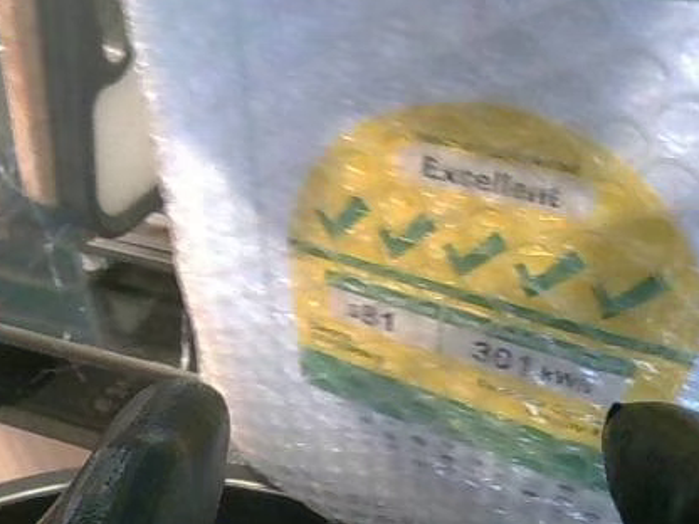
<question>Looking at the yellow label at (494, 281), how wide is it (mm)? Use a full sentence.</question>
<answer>The estimated width of the yellow label at (494, 281) is 82 mm.</answer>
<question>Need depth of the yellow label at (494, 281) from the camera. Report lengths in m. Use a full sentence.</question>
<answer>The range from the camera to the yellow label at (494, 281) is 0.131 m.</answer>
